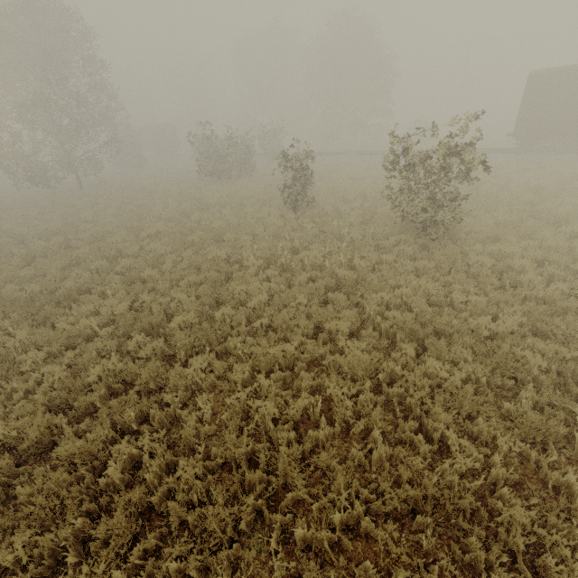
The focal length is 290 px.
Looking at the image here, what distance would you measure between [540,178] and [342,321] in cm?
1735

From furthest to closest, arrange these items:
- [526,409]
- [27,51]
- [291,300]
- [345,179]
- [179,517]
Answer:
[27,51]
[345,179]
[291,300]
[526,409]
[179,517]

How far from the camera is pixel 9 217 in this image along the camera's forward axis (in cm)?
1911

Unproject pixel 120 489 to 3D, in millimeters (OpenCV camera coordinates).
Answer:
(-2563, 3045, 4398)

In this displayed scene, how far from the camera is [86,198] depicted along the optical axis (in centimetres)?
2267

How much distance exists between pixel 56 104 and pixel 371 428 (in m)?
27.4

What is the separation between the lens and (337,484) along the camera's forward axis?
4.18m

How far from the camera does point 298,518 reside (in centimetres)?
387

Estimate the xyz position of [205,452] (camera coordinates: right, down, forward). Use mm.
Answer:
(-1379, 2705, 4770)

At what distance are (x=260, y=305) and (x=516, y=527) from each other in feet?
19.2

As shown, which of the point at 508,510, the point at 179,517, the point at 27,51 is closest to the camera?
the point at 508,510

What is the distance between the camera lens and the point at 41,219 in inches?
758

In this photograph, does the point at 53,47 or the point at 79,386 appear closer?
the point at 79,386

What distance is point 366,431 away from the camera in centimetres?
483

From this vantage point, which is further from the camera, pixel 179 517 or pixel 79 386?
pixel 79 386

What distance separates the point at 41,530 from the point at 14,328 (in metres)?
6.37

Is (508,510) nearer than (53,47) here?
Yes

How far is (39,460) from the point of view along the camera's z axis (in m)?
4.94

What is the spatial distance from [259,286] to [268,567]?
5971 mm

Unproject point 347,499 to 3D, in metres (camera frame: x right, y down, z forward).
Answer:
(0.81, 2.92, 4.00)

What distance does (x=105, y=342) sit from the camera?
6824mm

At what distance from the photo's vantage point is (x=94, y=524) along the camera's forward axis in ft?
12.9
